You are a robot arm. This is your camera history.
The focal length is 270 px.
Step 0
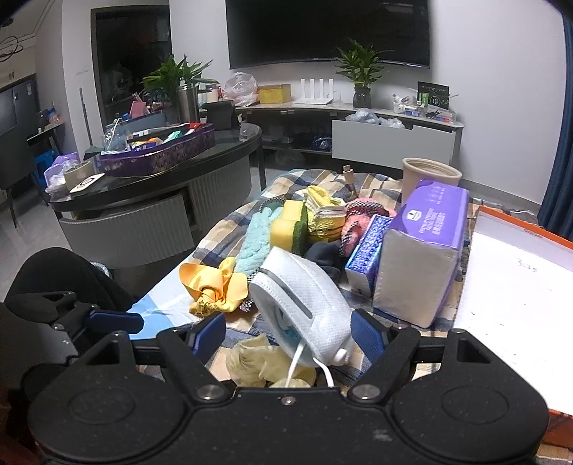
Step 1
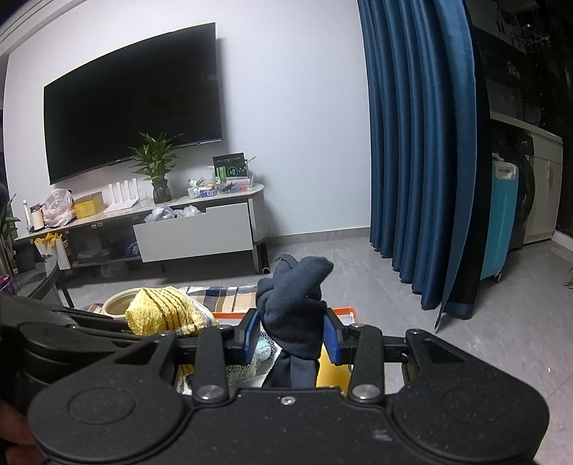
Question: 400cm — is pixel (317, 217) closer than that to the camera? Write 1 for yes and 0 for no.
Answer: 1

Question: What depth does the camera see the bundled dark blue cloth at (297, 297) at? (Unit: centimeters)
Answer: The depth is 12.4cm.

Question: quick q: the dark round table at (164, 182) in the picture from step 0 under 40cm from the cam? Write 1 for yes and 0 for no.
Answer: 0

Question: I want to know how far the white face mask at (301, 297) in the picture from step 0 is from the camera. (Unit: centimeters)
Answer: Roughly 15.9cm.

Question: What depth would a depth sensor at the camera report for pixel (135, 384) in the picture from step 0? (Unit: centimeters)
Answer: Somewhere near 5.3cm.

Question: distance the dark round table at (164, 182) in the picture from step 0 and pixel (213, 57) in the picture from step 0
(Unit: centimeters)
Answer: Straight line: 195.1cm.

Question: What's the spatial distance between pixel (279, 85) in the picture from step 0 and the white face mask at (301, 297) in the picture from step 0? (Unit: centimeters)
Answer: About 180.2cm.

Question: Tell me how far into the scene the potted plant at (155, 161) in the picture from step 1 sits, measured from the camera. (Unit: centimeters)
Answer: Approximately 129.8cm.

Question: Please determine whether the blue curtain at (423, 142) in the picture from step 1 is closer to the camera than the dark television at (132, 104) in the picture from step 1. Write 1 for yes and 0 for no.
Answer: 1

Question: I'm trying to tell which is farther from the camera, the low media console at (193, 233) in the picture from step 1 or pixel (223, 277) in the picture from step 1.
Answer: The more distant is pixel (223, 277) in the picture from step 1.

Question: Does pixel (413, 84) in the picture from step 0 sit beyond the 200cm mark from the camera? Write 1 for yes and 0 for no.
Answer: 0

